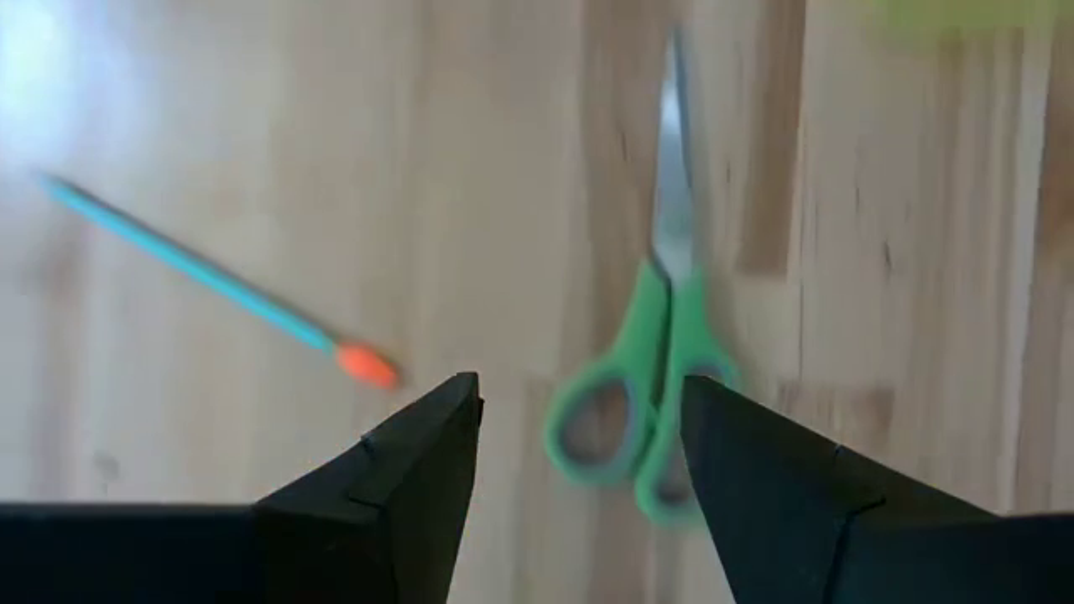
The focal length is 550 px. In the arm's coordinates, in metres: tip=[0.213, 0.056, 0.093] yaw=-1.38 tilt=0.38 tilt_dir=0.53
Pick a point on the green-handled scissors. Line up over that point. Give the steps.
Green-handled scissors: pixel (665, 349)
Where the gripper would land: (602, 356)
Offset right in the picture ≈ 0.024 m
Offset up in the picture ≈ 0.003 m
Picture right, in the arm's axes = (cos(yaw), sin(yaw)) = (cos(-1.38), sin(-1.38)) = (0.190, -0.982)
Picture up, in the arm's axes = (-sin(yaw), cos(yaw)) = (0.982, 0.190)
Move = offset right × picture right + offset up × picture up = 0.024 × (0.190, -0.982) + 0.003 × (0.982, 0.190) = (0.008, -0.023) m
Goal = tip + move = (0.213, 0.056) + (0.008, -0.023) = (0.221, 0.033) m
Length of the move = √(0.008² + (-0.023)²) = 0.024 m
Lined up before the move (within 0.02 m)? 0.024 ≥ 0.02, so no
